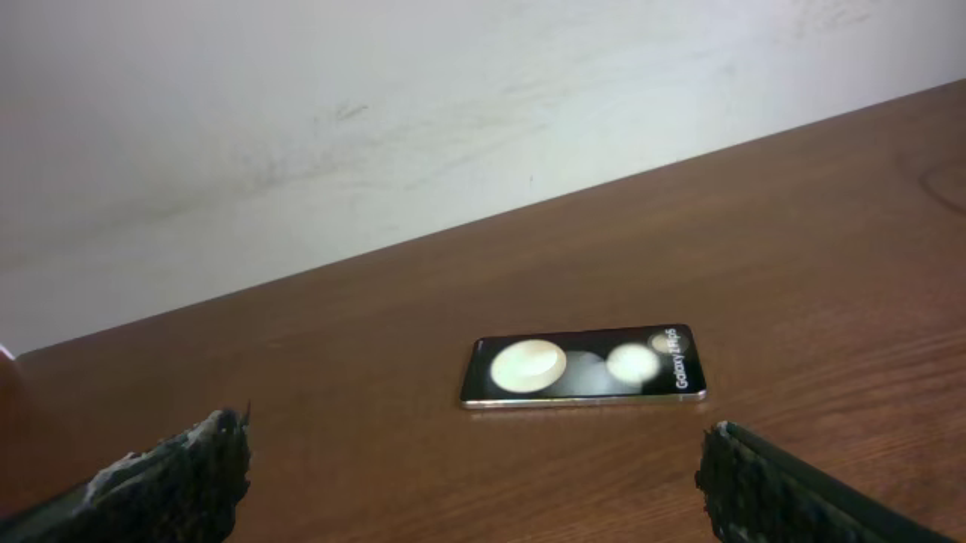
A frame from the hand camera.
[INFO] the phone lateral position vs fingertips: 97 millimeters to the right
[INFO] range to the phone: 340 millimeters
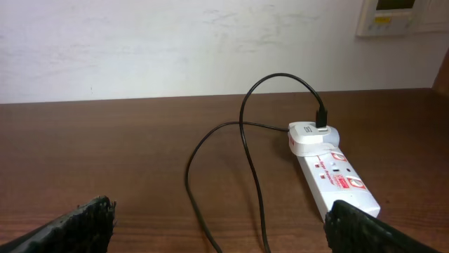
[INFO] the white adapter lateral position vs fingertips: 144 millimeters to the right
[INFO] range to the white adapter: 295 millimeters
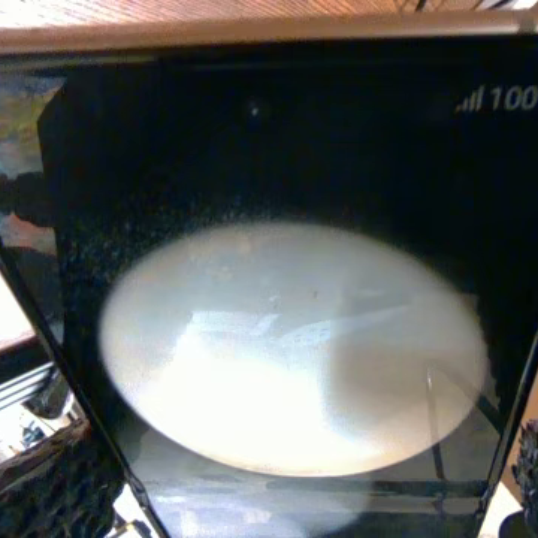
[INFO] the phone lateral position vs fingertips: 5 millimeters to the left
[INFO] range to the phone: 59 millimeters
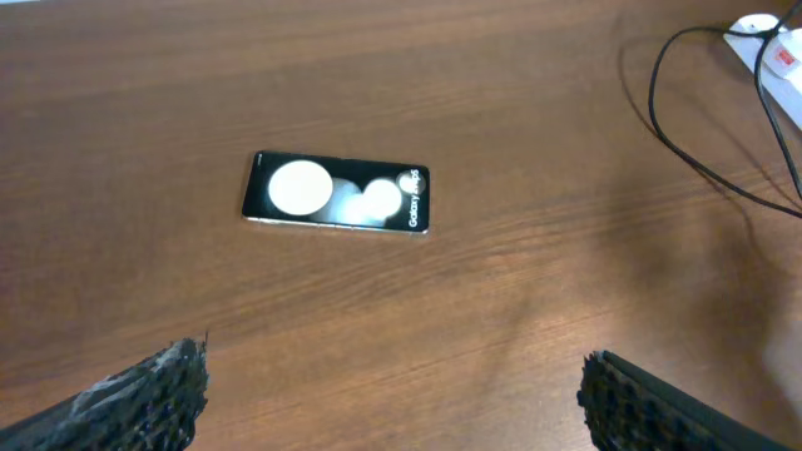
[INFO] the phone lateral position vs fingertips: 82 millimeters to the left
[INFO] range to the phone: 369 millimeters
